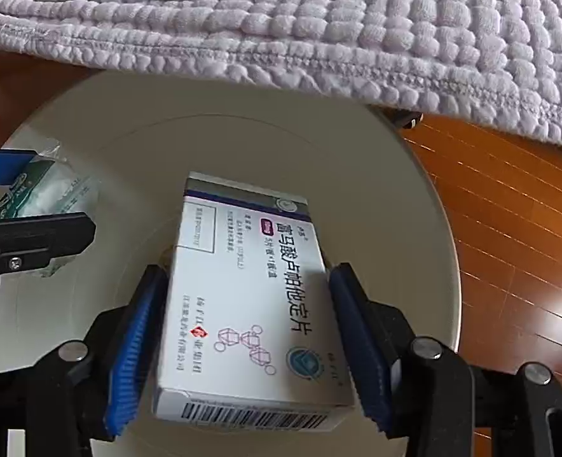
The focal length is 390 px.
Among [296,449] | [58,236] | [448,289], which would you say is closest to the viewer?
[58,236]

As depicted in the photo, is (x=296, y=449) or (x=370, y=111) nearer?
(x=370, y=111)

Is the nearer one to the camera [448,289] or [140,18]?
[140,18]

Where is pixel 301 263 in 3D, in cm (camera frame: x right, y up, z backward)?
(0.7, -1.1, -12.6)

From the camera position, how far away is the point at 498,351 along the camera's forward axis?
85.7cm

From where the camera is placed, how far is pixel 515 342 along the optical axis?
2.812ft

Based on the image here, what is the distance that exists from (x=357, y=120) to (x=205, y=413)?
0.493 ft

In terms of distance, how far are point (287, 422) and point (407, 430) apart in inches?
1.32

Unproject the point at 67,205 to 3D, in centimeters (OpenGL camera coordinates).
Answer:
(-8.2, 0.7, -13.5)

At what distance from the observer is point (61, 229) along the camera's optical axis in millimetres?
128

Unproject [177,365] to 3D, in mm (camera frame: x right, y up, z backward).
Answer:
(-23, -32, -84)

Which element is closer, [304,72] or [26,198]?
[304,72]

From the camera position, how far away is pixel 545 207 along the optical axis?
943 millimetres

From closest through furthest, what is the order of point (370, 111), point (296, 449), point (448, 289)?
point (448, 289), point (370, 111), point (296, 449)

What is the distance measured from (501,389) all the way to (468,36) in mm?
97

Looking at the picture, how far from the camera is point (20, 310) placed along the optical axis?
0.736 ft

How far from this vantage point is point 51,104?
0.204 meters

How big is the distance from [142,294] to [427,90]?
9.4cm

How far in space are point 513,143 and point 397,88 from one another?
115.2cm

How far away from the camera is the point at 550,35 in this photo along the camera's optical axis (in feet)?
0.320

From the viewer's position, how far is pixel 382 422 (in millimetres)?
74

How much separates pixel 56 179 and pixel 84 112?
10.5 centimetres

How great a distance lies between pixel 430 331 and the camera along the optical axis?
0.520ft
